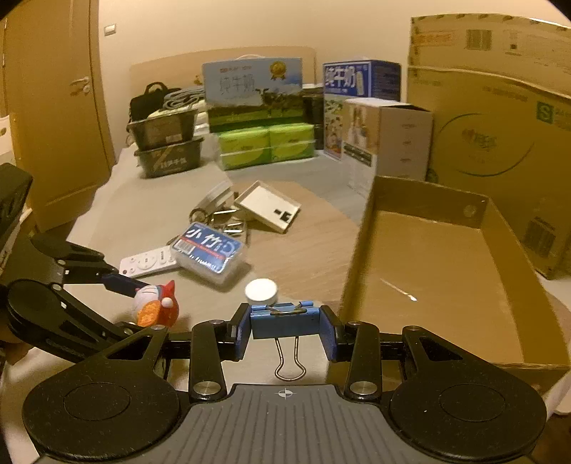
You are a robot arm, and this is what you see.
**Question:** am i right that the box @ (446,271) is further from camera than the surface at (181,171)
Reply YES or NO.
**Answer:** NO

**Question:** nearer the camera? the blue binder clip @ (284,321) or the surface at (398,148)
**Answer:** blue binder clip @ (284,321)

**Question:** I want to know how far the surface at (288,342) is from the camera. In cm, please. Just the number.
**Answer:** 24

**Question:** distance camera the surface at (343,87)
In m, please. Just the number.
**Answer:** 0.56

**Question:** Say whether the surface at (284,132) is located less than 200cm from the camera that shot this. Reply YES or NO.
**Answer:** YES

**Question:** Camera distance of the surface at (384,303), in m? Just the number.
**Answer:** 0.27

